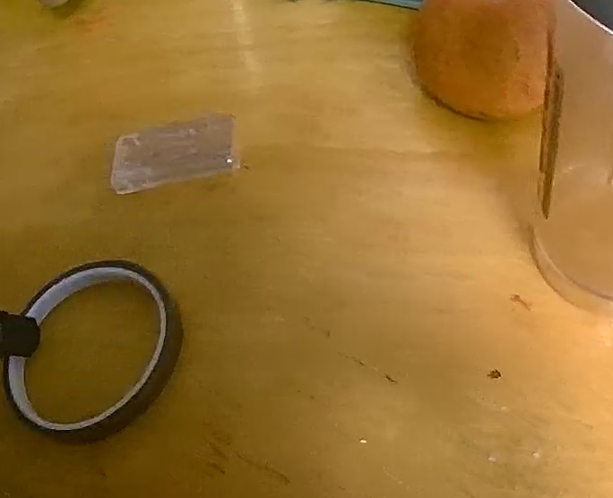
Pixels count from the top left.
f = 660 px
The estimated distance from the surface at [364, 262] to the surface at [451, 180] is 6 cm.
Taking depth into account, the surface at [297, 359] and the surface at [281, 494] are 6 cm apart.
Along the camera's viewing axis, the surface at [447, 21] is 29 cm out.
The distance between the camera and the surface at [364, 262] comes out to 29 cm.
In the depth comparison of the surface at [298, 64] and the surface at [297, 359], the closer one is the surface at [297, 359].
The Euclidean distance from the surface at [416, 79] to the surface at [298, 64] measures 7 cm.
